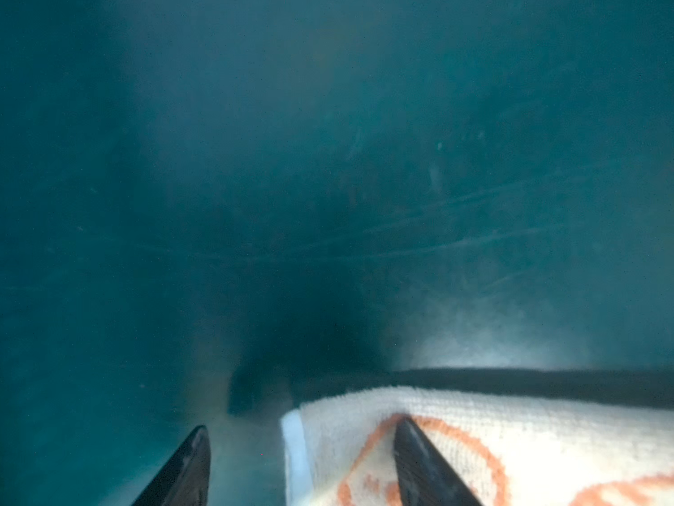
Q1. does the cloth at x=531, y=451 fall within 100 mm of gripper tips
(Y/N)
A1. Y.

